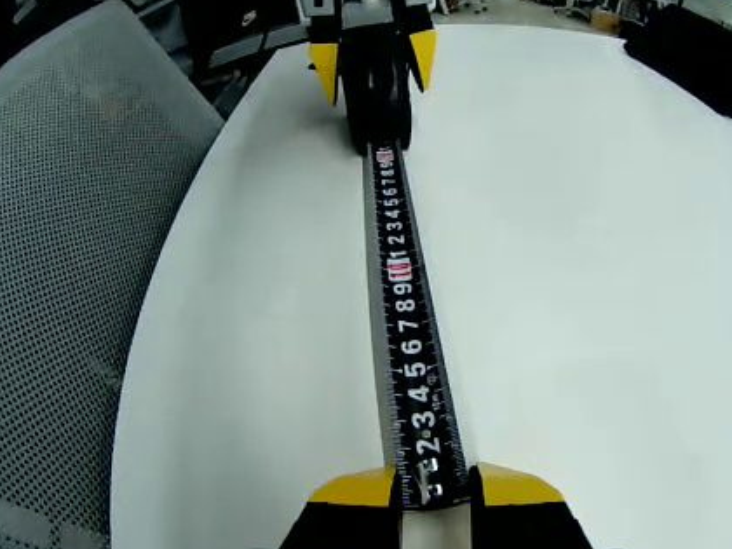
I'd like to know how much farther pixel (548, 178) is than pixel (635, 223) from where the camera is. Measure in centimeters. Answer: ~3.5 cm.
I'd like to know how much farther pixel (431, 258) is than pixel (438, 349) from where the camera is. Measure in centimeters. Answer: ~4.5 cm.
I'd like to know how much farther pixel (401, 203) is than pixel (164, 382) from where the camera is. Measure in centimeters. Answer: ~3.6 cm.
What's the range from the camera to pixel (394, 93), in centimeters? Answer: ~22.3 cm.
